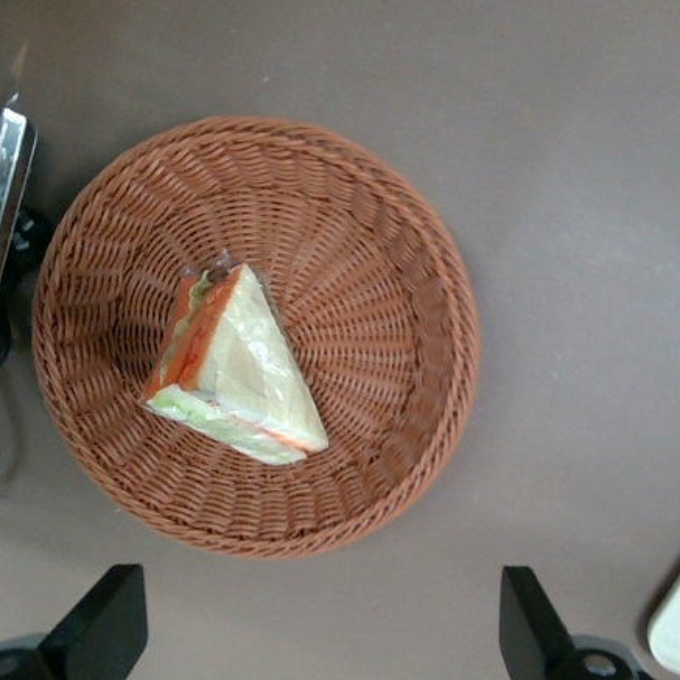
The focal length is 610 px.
in the frame, does the basket at column 385, row 217 sit left or right of the sandwich?
Answer:
right
Considering only width, is the basket at column 385, row 217 narrow enough to pass between fingers opened to 200 mm?
Answer:
no
To get to the sandwich, does the basket at column 385, row 217 need to travel up or down in the frame?
Answer:
down
